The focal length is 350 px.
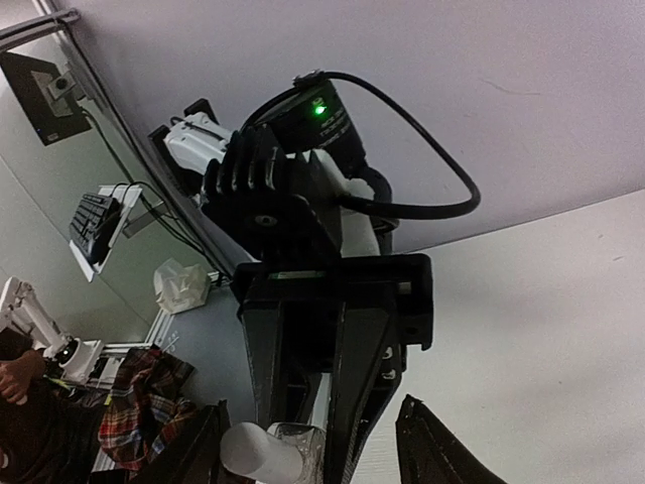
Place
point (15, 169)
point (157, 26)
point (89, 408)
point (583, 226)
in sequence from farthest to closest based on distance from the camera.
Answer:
point (15, 169) → point (89, 408) → point (583, 226) → point (157, 26)

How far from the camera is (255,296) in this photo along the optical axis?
16.0cm

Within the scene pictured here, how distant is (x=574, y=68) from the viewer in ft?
1.394

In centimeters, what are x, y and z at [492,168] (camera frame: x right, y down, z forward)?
(32.8, -13.7, 57.7)

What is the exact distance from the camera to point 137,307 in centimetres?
166.1

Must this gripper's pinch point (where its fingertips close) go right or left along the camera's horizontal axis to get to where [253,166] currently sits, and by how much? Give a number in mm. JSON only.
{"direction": "left", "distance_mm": 19}

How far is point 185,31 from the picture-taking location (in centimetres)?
49.5

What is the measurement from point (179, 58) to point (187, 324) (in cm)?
62.0

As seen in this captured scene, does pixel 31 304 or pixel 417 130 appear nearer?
pixel 417 130

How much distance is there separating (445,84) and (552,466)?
580 mm

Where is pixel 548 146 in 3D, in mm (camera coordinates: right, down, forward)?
(431, -178, 525)

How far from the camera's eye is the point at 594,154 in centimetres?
50.8

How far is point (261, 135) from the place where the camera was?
0.319 ft

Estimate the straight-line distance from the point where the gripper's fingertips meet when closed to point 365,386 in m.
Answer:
0.037

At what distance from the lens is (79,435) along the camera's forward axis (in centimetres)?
69.3

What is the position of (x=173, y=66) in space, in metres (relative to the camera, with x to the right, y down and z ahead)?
(-0.256, -0.320, 0.538)

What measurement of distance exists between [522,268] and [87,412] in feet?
3.669

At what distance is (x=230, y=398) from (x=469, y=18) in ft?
2.543

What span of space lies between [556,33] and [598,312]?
45.1cm

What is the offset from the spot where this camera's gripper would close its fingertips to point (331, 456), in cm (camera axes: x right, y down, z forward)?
(0.4, 2.9, 1.9)

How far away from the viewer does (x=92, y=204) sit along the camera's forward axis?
0.737 m

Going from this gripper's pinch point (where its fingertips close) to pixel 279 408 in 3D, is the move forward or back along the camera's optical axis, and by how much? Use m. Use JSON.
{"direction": "forward", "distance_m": 0.037}

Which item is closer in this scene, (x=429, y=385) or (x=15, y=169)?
(x=429, y=385)

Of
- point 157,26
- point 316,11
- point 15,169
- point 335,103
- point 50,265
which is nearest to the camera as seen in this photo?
point 335,103

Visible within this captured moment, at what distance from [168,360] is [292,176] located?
0.763 meters

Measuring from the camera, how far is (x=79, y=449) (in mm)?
655
